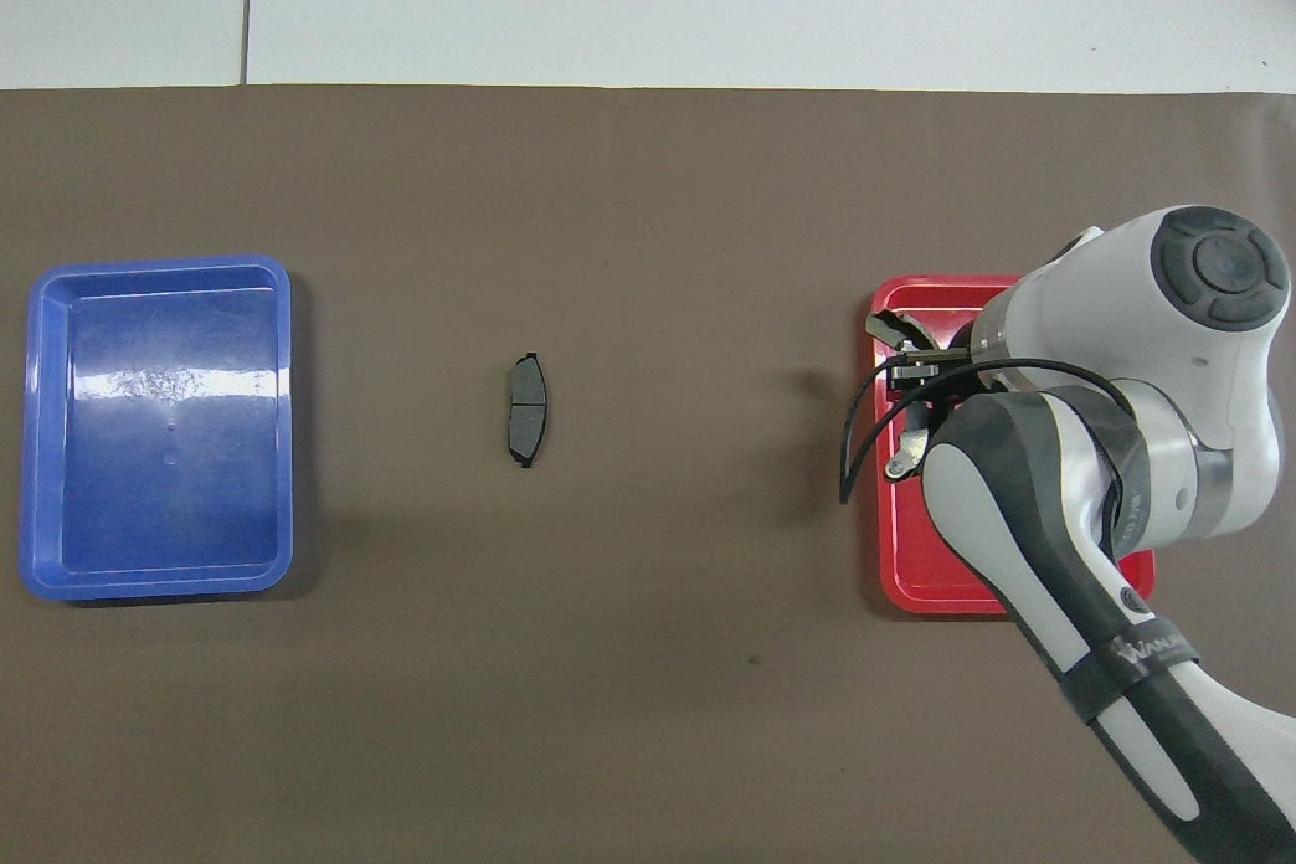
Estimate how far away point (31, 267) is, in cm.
88.3
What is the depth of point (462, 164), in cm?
89.3
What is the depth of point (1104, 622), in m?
0.394
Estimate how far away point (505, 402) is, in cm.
86.5
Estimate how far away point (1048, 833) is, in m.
0.814
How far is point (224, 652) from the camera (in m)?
0.834
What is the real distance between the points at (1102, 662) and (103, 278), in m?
0.903
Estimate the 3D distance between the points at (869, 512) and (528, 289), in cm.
41.3
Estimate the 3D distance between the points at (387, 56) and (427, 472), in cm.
45.2
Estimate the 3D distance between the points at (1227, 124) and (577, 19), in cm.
69.1
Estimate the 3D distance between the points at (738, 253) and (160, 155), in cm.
61.3
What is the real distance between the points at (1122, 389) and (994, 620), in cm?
44.0
